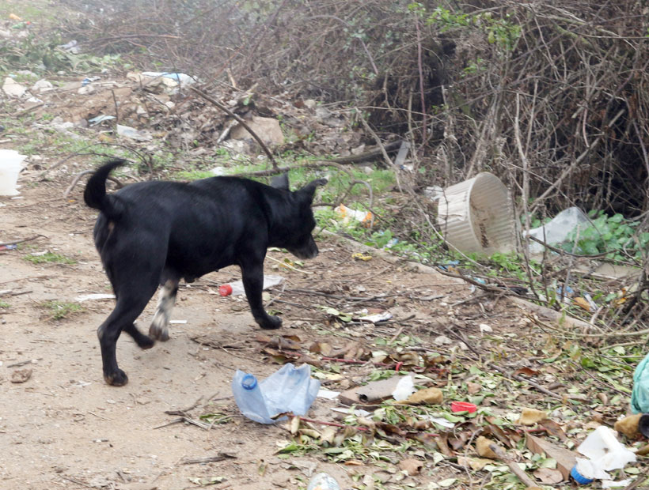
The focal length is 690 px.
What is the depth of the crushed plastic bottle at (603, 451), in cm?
326.8
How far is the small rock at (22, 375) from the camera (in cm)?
369.1
